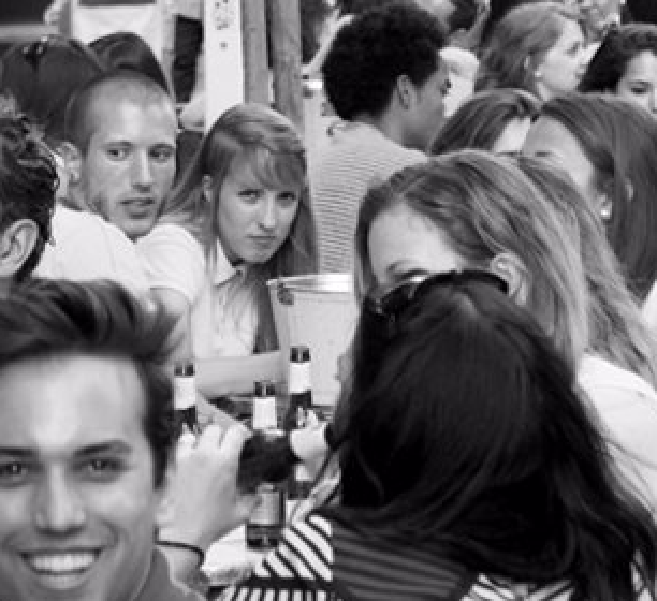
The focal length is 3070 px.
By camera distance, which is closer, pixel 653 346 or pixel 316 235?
pixel 653 346

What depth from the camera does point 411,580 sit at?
3.43 m

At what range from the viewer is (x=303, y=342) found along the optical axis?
5.65m

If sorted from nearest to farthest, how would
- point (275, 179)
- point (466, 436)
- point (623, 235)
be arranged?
point (466, 436), point (623, 235), point (275, 179)

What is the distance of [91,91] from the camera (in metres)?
6.90

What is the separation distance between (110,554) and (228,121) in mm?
3932

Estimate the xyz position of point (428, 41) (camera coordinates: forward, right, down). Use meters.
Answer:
(8.48, 0.28, -0.71)

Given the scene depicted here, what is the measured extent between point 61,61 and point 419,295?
4605mm

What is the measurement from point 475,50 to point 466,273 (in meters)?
8.50

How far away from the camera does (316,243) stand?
6.87 meters

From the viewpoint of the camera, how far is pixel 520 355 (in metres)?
3.49

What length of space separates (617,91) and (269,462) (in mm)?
4060

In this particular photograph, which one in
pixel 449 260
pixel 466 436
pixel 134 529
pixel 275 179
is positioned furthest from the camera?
pixel 275 179

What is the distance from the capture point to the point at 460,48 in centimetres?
1218

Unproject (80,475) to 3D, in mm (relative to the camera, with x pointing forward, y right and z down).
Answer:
(2991, -241, 170)

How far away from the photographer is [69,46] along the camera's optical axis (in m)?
8.25

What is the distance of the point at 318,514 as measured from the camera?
357 centimetres

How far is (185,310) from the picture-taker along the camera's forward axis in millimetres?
6529

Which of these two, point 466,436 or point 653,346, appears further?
point 653,346

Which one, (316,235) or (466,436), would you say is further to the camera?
(316,235)

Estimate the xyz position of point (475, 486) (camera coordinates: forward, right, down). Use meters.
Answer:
(3.44, 0.16, 0.21)

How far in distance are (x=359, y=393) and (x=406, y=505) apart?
0.18m

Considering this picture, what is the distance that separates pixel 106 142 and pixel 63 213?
582 millimetres
